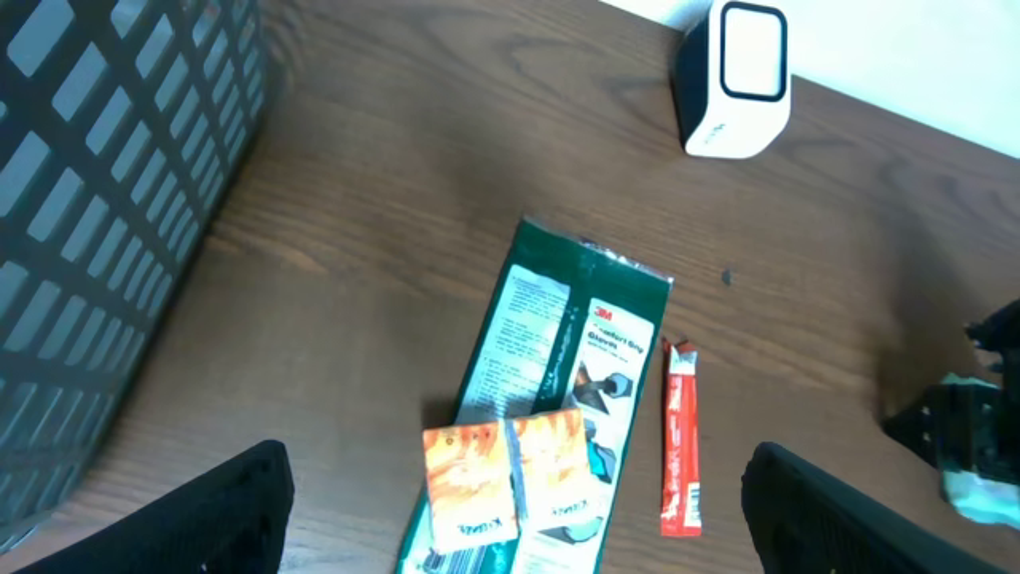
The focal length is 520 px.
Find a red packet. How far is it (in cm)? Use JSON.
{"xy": [681, 475], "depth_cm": 39.9}
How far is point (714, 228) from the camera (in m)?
0.488
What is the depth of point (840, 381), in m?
0.476
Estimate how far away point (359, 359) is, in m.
0.373
